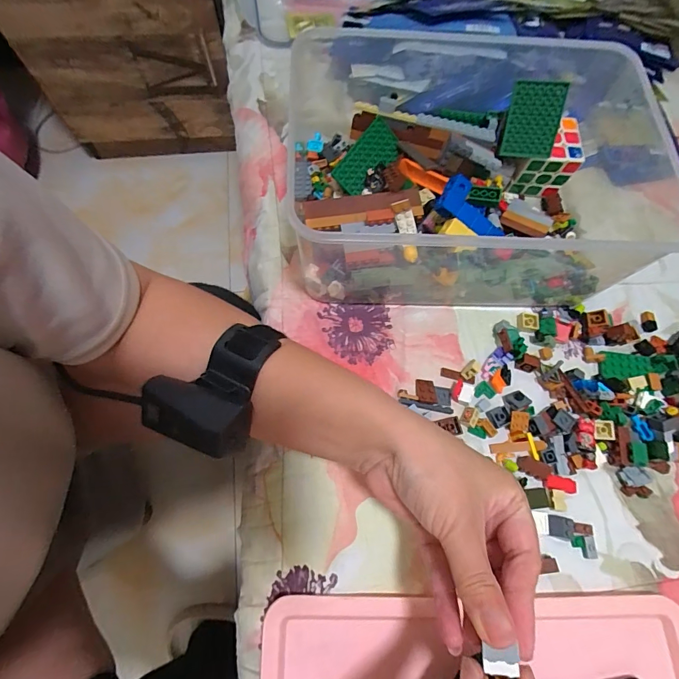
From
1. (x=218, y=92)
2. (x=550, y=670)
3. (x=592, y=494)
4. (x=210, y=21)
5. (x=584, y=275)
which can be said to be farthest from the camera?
(x=218, y=92)

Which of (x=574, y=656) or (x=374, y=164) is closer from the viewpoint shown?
(x=574, y=656)

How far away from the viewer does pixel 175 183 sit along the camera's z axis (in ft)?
3.308

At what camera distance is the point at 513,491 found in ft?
0.747

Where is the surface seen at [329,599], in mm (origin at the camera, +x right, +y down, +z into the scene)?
(-7, 191, 287)

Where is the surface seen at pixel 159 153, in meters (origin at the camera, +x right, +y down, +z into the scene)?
(-0.474, -0.490, 1.033)

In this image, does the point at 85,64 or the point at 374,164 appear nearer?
the point at 374,164

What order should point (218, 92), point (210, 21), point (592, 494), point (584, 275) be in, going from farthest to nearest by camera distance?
point (218, 92)
point (210, 21)
point (584, 275)
point (592, 494)

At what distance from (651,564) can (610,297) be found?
24.3cm

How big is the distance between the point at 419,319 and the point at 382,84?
287 mm

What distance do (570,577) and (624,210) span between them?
0.383 metres

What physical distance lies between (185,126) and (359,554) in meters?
1.022

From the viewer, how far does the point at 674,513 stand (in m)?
0.323

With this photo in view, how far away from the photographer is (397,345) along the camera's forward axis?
0.364 m

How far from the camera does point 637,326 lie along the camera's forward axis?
39.5cm

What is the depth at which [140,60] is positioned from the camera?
2.654ft

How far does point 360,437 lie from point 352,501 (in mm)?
106

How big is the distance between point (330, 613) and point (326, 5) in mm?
732

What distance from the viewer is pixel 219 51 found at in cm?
80.0

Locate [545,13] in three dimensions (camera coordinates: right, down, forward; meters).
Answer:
(0.286, -0.451, 0.543)

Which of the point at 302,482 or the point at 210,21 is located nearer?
the point at 302,482

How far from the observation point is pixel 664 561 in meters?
0.308

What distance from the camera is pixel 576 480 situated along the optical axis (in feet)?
1.080
